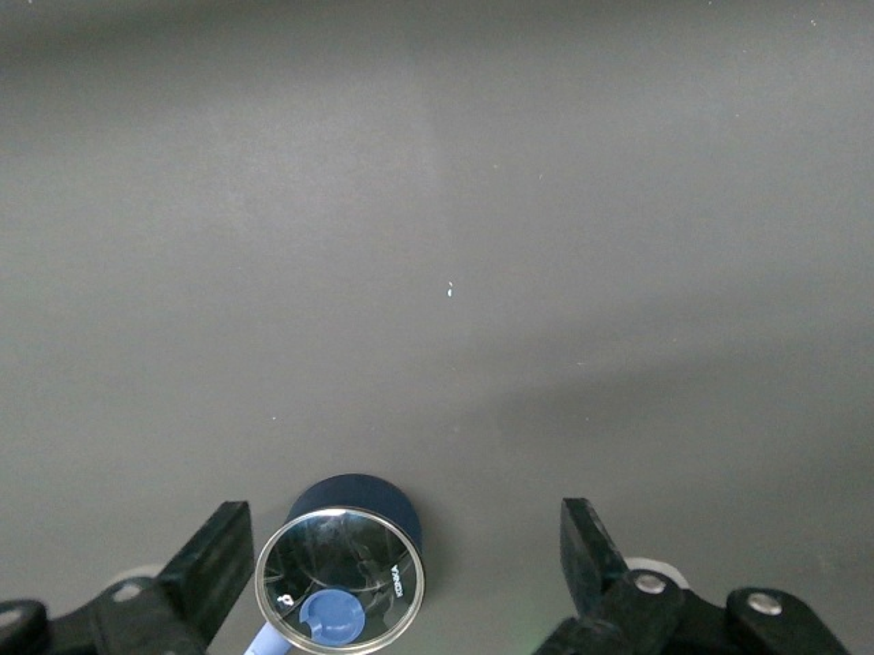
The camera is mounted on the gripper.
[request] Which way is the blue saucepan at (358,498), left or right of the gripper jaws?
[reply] It's left for the blue saucepan at (358,498).
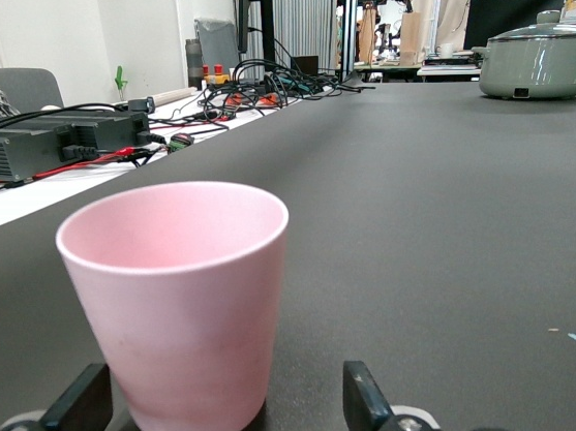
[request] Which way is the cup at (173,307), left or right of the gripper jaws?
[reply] It's left for the cup at (173,307).
